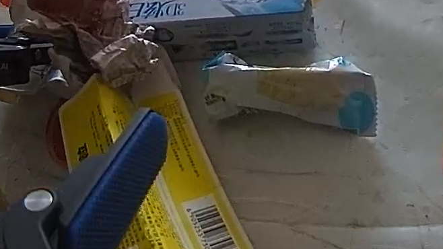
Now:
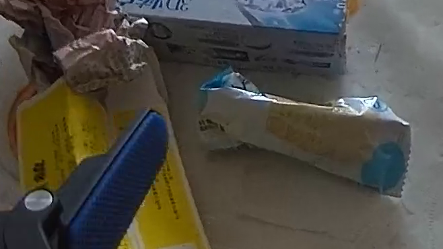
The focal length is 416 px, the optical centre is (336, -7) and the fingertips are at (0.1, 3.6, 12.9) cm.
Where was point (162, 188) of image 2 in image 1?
[183, 154]
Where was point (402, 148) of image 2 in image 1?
[369, 94]
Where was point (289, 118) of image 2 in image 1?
[273, 80]
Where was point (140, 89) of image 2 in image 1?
[157, 79]
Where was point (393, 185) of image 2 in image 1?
[367, 127]
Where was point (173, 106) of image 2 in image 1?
[184, 89]
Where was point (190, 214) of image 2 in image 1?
[208, 172]
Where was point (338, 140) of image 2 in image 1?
[314, 93]
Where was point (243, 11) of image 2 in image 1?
[226, 7]
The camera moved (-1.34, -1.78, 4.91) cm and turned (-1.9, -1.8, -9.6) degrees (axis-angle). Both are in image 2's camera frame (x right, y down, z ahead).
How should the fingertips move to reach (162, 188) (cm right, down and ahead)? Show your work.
Match in image 1: (183, 154)
Lens distortion: too large to triangulate
Depth ~ 14.4 cm
Right of the camera ~ -7.0 cm
Down from the camera ~ 7.9 cm
Offset = (right, down, depth) - fingertips = (-7.0, 7.9, 14.4) - (0.1, 3.6, 12.9) = (-7.1, 4.3, 1.5) cm
Between the fingers? no
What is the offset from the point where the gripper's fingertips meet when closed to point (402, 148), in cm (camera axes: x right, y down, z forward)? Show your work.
Match in image 1: (369, 94)
Lens distortion: too large to triangulate
Depth ~ 17.0 cm
Right of the camera ~ 2.8 cm
Down from the camera ~ 6.7 cm
Offset = (right, down, depth) - fingertips = (2.8, 6.7, 17.0) - (0.1, 3.6, 12.9) = (2.7, 3.1, 4.1) cm
Between the fingers? no
